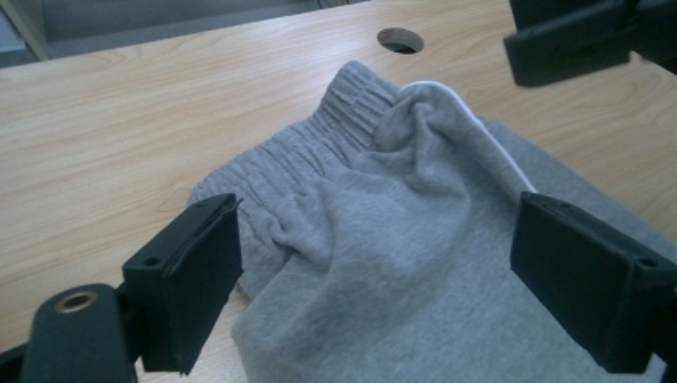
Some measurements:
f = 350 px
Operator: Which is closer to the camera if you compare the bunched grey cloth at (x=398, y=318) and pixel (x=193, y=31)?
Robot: bunched grey cloth at (x=398, y=318)
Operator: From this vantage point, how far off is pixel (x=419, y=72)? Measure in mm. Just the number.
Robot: 327
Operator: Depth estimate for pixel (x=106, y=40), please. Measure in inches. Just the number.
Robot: 50.3
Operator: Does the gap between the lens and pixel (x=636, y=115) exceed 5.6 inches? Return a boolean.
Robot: True
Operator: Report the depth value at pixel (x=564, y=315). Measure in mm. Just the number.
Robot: 77
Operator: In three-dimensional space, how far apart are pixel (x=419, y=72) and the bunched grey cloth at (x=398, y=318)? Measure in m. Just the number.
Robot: 0.248
